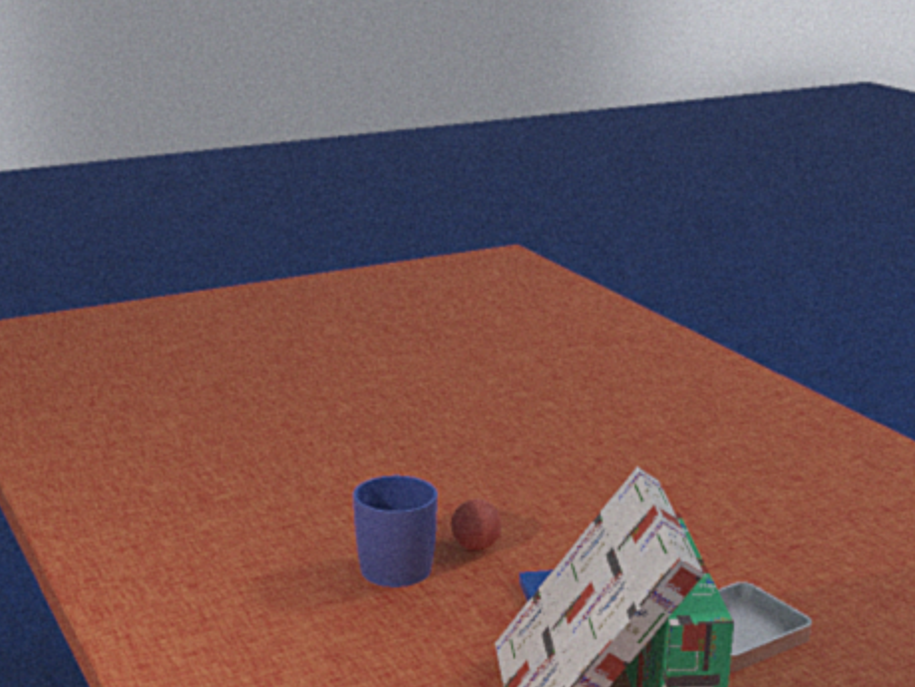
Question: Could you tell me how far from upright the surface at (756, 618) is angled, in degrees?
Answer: 89

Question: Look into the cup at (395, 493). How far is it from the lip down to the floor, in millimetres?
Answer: 56

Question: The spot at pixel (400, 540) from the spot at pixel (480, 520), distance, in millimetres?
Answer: 79

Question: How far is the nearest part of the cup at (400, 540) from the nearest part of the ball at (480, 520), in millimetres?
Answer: 22

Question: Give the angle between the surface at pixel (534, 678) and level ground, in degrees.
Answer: 55

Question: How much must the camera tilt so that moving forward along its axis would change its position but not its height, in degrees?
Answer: 20

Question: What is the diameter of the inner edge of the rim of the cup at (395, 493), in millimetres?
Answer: 58

